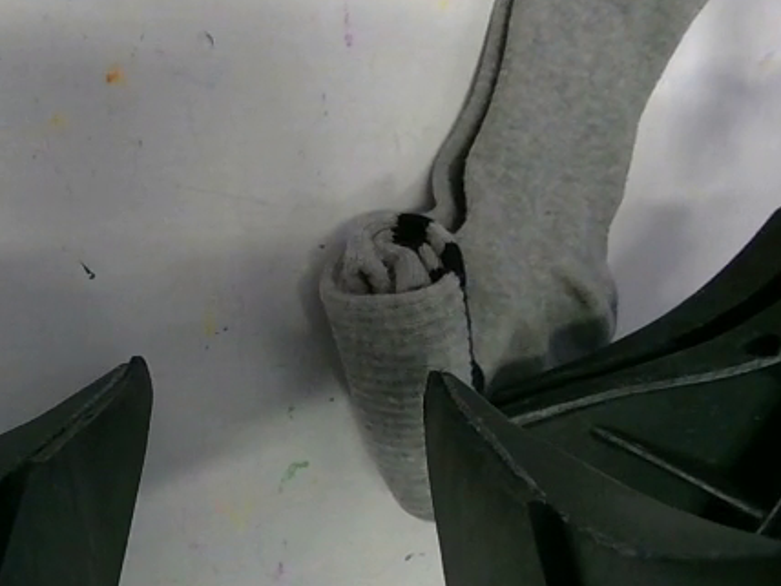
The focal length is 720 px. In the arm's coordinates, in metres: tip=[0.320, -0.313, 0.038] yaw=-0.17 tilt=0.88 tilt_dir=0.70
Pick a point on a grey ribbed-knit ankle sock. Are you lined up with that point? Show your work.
Grey ribbed-knit ankle sock: at (486, 289)
Spot straight below the gripper: (224, 351)
Gap right in the picture ≈ 0.077 m
Gap up in the picture ≈ 0.007 m
Picture right, in the arm's axes = (cos(yaw), sin(yaw)) = (cos(-0.17), sin(-0.17)) = (0.986, -0.169)
Picture up, in the arm's axes = (-sin(yaw), cos(yaw)) = (0.169, 0.986)
Move = gap right * picture right + gap up * picture up = 0.077 * (0.986, -0.169) + 0.007 * (0.169, 0.986) = (0.077, -0.006) m
New position = tip + move = (0.320, -0.313) + (0.077, -0.006) = (0.397, -0.319) m
Length of the move = sqrt(0.077^2 + (-0.006)^2) = 0.077 m
Lined up (within 0.02 m)? 0.077 >= 0.02, so no
